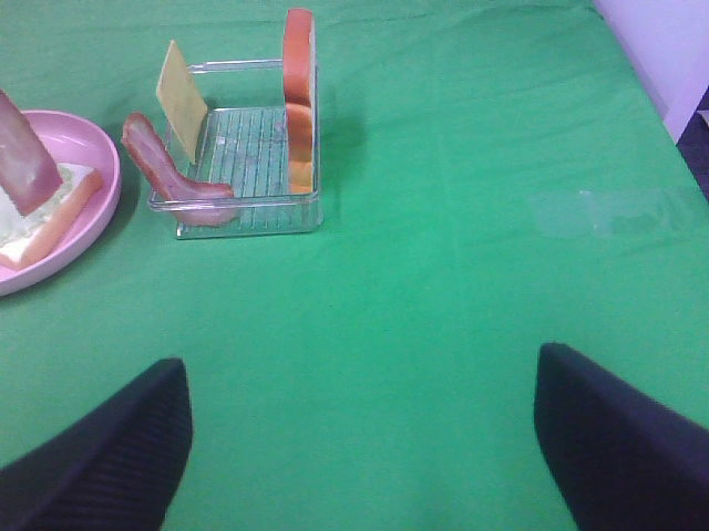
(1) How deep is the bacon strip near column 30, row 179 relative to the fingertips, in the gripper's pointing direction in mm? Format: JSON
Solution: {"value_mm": 310}
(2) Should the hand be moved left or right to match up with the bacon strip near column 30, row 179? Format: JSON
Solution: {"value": "left"}
